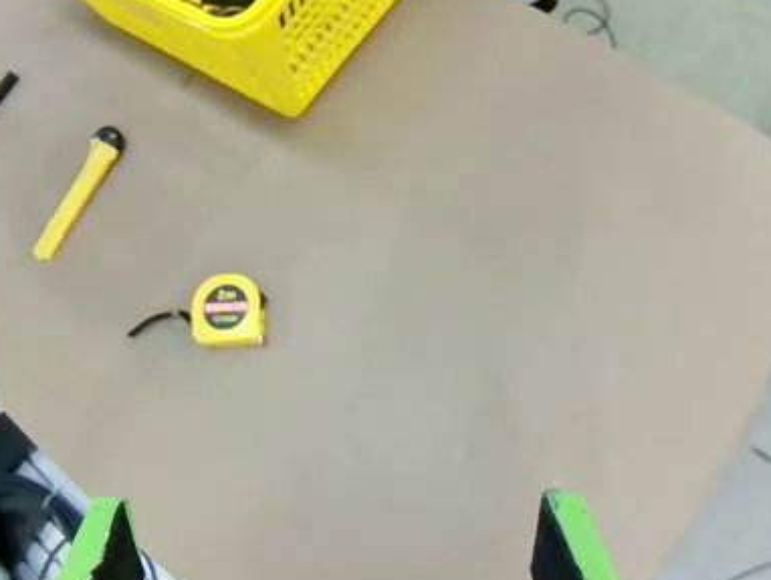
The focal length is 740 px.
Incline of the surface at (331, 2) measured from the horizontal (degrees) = 79
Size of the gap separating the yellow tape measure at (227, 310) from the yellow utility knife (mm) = 123
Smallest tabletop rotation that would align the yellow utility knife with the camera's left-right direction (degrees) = 64
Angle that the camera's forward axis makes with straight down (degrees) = 20
